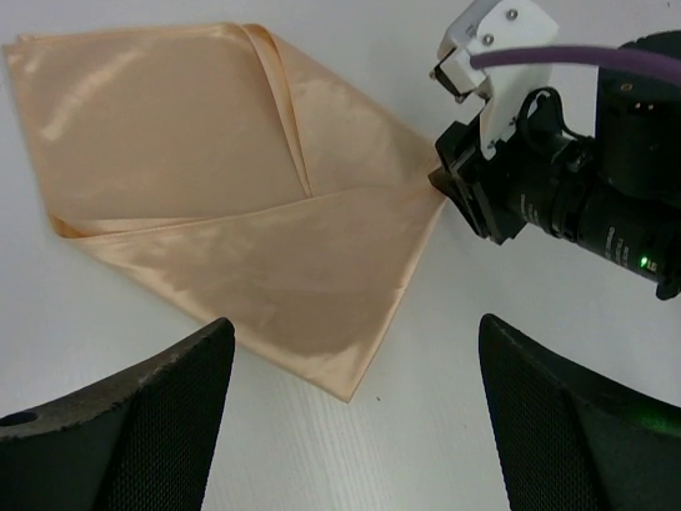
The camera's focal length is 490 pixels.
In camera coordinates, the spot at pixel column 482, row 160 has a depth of 289 millimeters.
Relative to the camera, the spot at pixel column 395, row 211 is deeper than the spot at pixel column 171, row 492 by 316 millimeters.
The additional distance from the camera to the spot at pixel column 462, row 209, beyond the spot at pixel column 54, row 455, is 317 millimeters.
